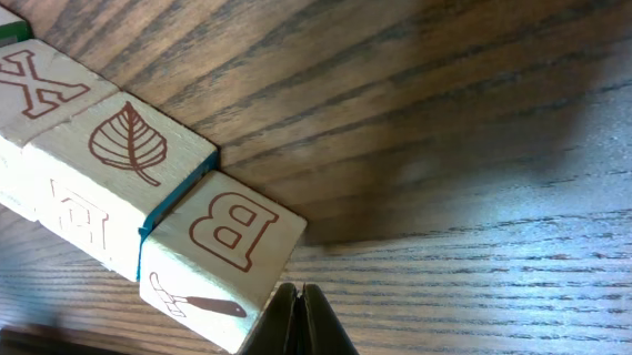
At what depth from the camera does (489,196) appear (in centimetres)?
7.7

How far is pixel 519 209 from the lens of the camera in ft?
0.250

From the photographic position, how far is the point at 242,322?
0.260ft

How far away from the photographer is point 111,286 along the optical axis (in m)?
0.179

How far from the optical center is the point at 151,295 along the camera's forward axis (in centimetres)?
8.6

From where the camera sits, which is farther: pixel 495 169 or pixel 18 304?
pixel 18 304

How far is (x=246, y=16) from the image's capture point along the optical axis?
7.1cm

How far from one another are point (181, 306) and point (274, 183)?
38 millimetres

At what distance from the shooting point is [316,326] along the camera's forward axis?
0.069m

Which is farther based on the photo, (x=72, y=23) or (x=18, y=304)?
(x=18, y=304)

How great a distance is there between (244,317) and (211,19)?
6.4 centimetres

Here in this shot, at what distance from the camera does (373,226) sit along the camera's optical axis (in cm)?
9.3

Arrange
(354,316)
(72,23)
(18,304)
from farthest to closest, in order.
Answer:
(18,304)
(354,316)
(72,23)

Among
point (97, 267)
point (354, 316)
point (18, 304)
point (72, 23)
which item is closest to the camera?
point (72, 23)

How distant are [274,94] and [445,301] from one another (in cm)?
7.1

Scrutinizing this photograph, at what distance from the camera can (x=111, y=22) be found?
0.272ft

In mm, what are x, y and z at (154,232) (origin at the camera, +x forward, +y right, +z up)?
(76, -35, -12)

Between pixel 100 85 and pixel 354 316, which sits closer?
pixel 100 85

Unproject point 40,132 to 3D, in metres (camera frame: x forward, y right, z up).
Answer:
(0.073, -0.059, 0.010)

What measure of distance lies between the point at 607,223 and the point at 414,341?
66 mm

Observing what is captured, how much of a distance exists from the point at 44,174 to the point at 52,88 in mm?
23

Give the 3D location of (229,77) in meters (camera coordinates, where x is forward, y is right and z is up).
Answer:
(0.081, -0.020, 0.023)

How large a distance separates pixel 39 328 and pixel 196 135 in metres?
0.317
